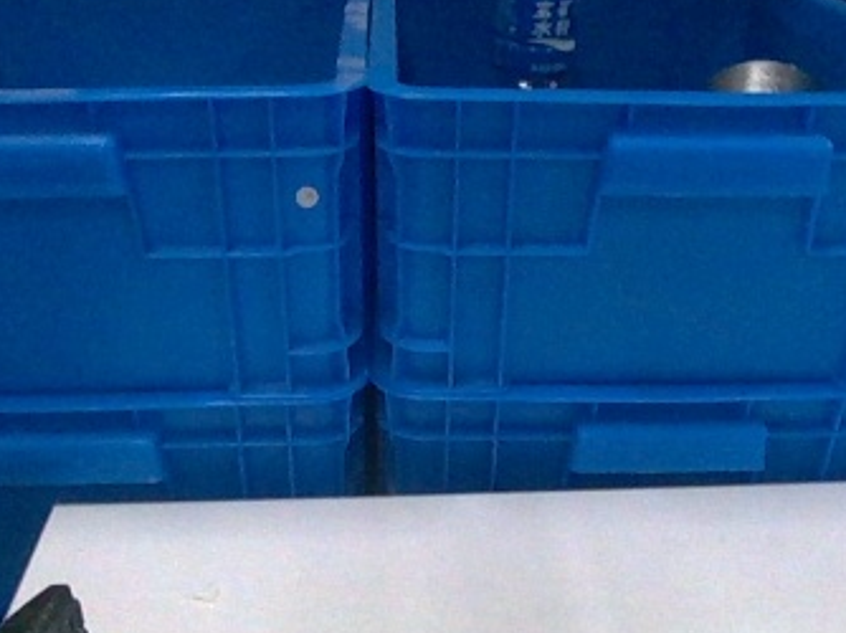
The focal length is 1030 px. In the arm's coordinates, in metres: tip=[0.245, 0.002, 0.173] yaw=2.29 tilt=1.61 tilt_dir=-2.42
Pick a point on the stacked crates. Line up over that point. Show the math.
Stacked crates: pixel (348, 219)
Where the gripper would land: below the image
Error right in the image ≈ -0.047 m
Error up in the image ≈ 0.396 m
Image right, in the arm's axes = (cos(yaw), sin(yaw)) = (cos(2.29), sin(2.29)) = (-0.659, 0.752)
Image up, in the arm's axes = (-sin(yaw), cos(yaw)) = (-0.752, -0.659)
Move = error right * image right + error up * image up = -0.047 * (-0.659, 0.752) + 0.396 * (-0.752, -0.659) = (-0.267, -0.296) m
Target = tip + move = (0.245, 0.002) + (-0.267, -0.296) = (-0.022, -0.294) m
Distance to move = sqrt((-0.267)^2 + (-0.296)^2) = 0.399 m
Lined up before the move (within 0.02 m)? 0.399 >= 0.02, so no
